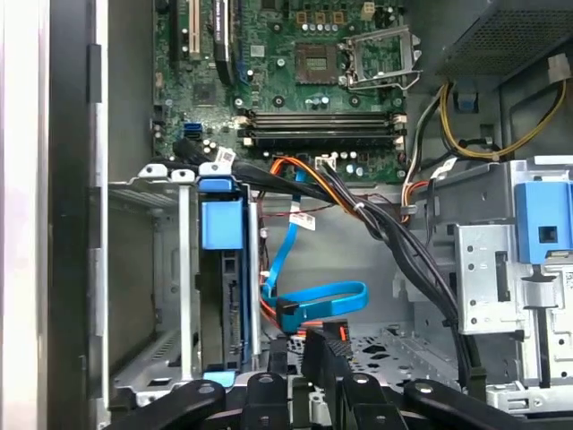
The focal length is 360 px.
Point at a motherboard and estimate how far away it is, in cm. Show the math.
Pixel: (265, 80)
Opposite edges: (155, 87), (404, 93)
Size in pixels = √((404 - 155)² + (93 - 87)²) = 249 px
Actual size ≈ 24.4 cm
Distance from the camera = focal length × actual size / size in pixels = 360 × 24.4 / 249 = 35.3 cm
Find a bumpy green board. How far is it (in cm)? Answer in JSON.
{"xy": [192, 93], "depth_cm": 34.0}
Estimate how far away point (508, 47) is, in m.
0.279
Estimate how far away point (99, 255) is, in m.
0.181
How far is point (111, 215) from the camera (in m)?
0.248
